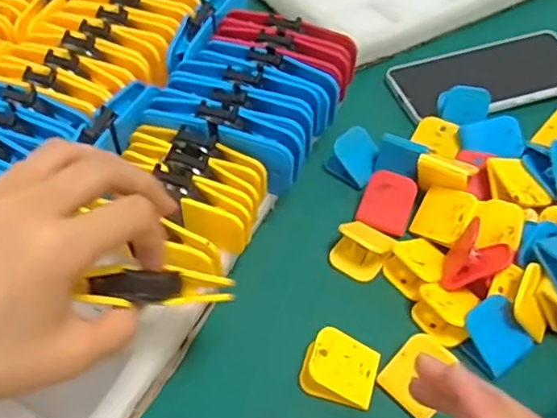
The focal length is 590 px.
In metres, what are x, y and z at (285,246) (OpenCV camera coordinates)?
(0.005, 0.028, 0.430)

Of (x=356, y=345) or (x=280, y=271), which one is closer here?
(x=356, y=345)

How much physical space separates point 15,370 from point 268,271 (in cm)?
21.5

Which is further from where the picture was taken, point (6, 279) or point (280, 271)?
point (280, 271)

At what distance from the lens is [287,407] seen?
349mm

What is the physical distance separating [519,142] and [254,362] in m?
0.255

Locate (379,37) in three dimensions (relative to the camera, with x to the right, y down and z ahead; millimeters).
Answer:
(92, -158, 561)

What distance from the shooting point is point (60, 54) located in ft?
1.496

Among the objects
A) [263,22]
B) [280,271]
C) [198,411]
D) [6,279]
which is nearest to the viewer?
[6,279]

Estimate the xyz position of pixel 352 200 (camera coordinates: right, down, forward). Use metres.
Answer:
(0.056, -0.006, 0.456)

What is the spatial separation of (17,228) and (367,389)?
222 mm

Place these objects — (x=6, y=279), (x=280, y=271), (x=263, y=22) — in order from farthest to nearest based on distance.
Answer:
(x=263, y=22) > (x=280, y=271) > (x=6, y=279)

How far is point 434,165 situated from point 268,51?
15.1cm

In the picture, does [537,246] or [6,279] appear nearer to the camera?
[6,279]

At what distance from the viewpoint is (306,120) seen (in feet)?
1.368

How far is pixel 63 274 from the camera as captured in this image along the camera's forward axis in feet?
0.740

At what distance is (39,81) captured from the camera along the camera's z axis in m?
0.437

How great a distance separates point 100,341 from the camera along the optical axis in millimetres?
248

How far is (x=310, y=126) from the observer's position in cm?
42.1

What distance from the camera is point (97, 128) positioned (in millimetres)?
402

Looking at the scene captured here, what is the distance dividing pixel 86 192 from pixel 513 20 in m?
0.507

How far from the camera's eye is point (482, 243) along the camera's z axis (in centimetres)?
39.7

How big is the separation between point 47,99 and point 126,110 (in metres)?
0.062
